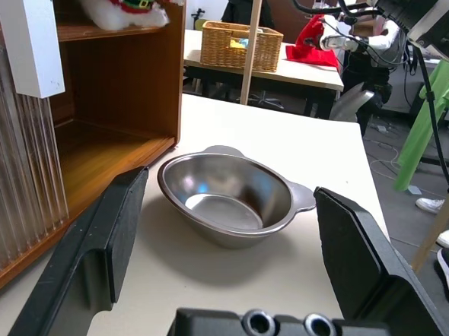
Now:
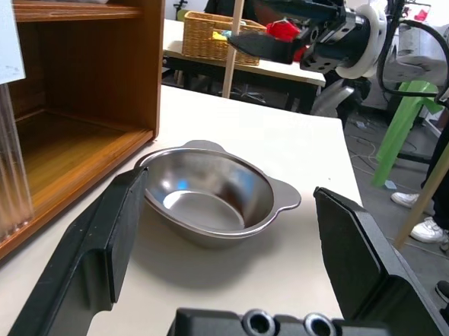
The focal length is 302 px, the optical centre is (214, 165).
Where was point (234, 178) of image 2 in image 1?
[253, 181]
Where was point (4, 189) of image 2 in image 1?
[44, 191]
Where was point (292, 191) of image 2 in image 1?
[309, 194]
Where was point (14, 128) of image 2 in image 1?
[53, 135]
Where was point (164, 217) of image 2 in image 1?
[187, 217]
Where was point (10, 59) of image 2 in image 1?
[53, 76]
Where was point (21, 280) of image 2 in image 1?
hidden
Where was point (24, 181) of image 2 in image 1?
[61, 183]
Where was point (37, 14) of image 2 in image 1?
[74, 34]
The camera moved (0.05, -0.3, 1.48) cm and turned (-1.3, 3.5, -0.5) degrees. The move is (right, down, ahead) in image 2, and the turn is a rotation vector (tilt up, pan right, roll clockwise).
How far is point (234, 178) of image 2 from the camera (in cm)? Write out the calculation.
Same point in image 1: (253, 181)
Lens distortion: small
Corrected for the turn = (253, 181) rotated by (1.3, -3.5, 0.5) degrees = (234, 174)
Shift in y = 174 - 178 = -4 px, too small to triangulate
Estimated depth ≈ 31.7 cm
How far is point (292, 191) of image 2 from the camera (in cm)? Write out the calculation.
Same point in image 1: (309, 194)
Lens distortion: small
Corrected for the turn = (309, 194) rotated by (1.3, -3.5, 0.5) degrees = (289, 187)
Shift in y = 187 - 191 = -4 px, too small to triangulate
Estimated depth ≈ 28.3 cm
